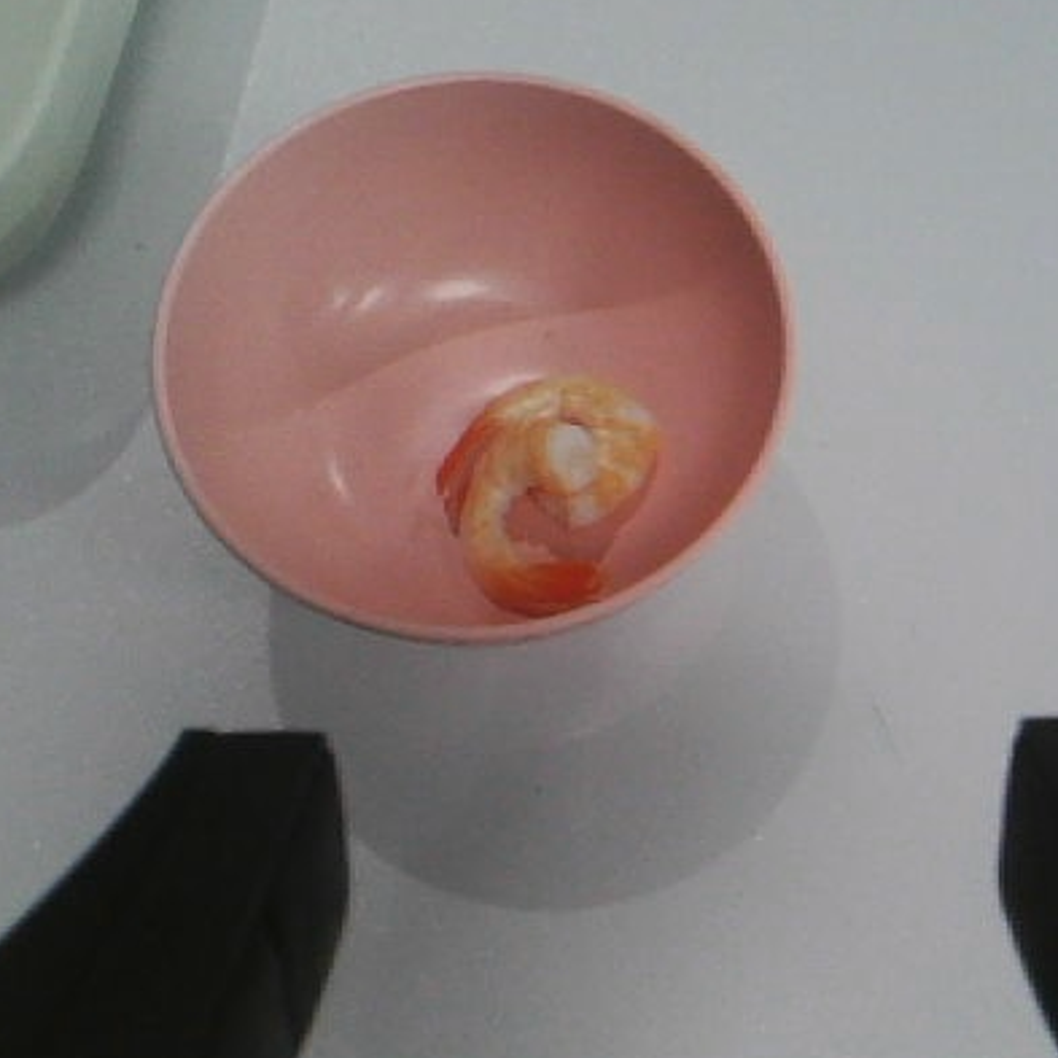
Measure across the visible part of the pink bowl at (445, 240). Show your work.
True size ≈ 13.4 cm
Edge pixels: (154, 359), (790, 359)
Apparent size = 790 − 154 = 636 px
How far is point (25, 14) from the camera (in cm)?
30.8
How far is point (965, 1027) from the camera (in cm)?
29.1
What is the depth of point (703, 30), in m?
0.392
